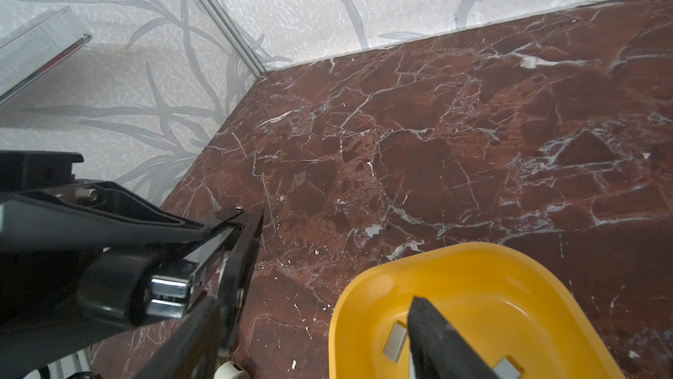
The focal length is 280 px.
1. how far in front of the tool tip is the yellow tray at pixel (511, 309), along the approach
0.081m
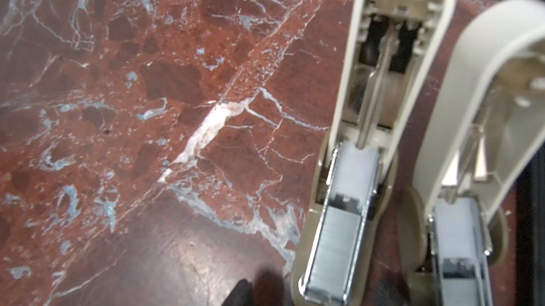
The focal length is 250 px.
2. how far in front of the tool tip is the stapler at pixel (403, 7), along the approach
0.010m
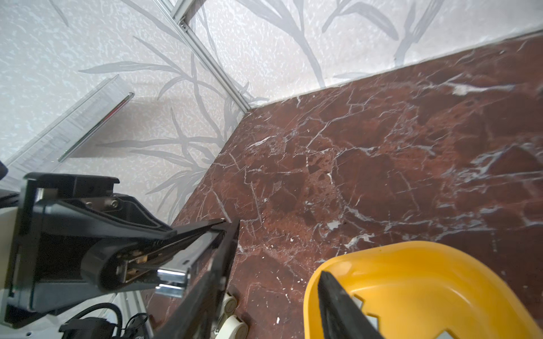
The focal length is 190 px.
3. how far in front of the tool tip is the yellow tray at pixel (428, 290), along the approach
0.064m
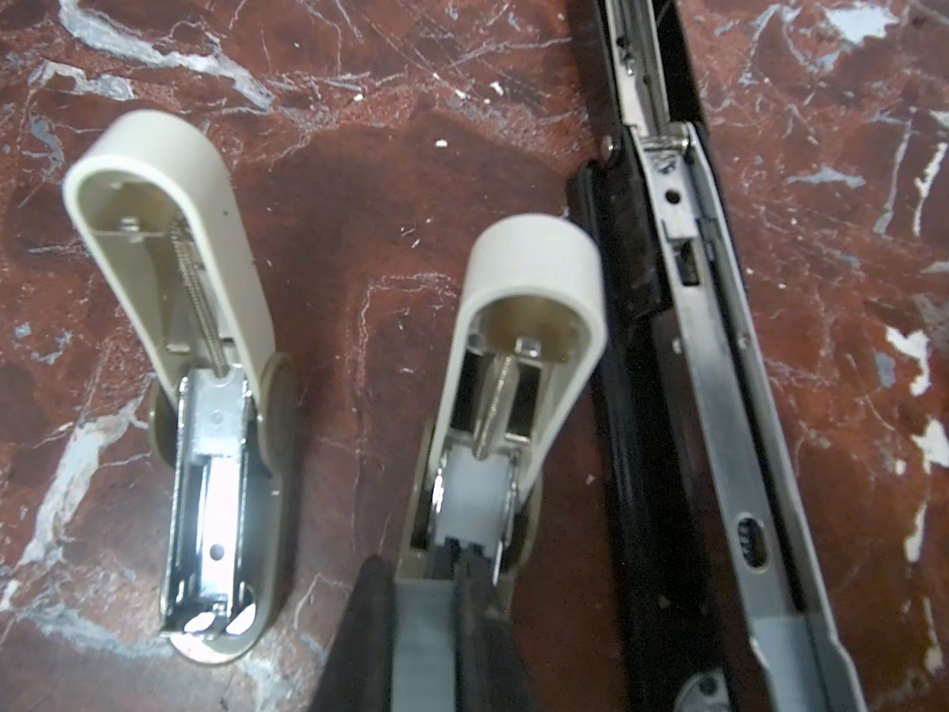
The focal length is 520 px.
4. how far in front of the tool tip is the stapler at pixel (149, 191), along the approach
0.020m
